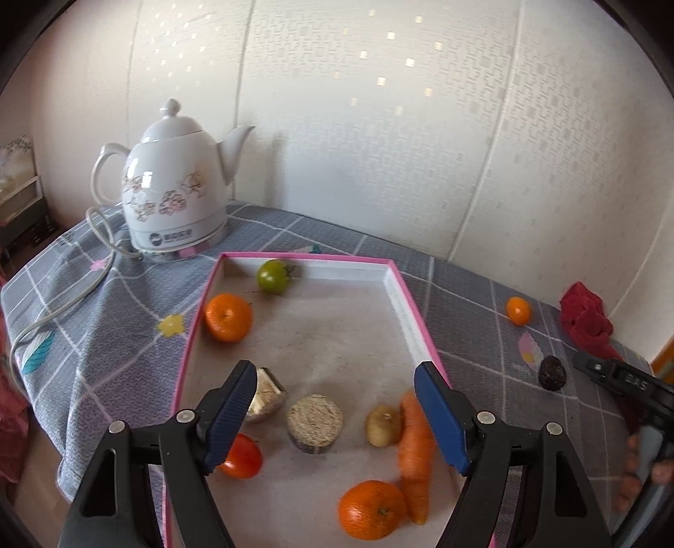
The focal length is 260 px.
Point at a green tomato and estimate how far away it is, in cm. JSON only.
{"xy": [272, 275], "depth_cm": 24.0}
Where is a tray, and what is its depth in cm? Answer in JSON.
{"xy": [347, 335], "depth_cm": 23.1}
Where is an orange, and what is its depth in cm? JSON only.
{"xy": [228, 312], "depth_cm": 18.9}
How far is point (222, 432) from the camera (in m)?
0.071
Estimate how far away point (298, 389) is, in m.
0.184
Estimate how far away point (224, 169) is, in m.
0.277
